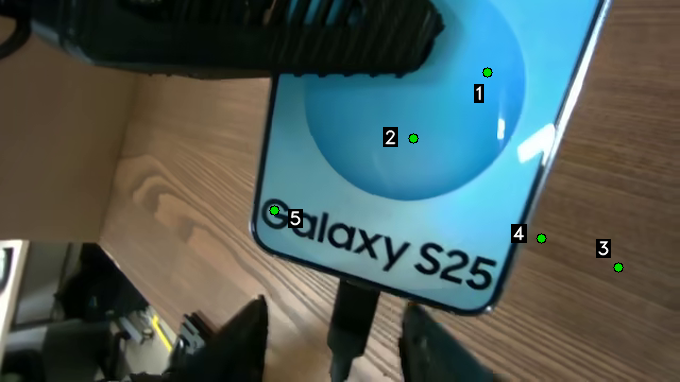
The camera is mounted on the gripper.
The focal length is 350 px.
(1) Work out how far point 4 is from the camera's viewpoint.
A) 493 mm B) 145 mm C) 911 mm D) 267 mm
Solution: D)
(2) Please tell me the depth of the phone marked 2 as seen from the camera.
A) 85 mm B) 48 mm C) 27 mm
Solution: A)
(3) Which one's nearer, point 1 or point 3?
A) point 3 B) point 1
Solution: B)
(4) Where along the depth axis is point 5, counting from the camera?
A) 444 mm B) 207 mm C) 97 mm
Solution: C)
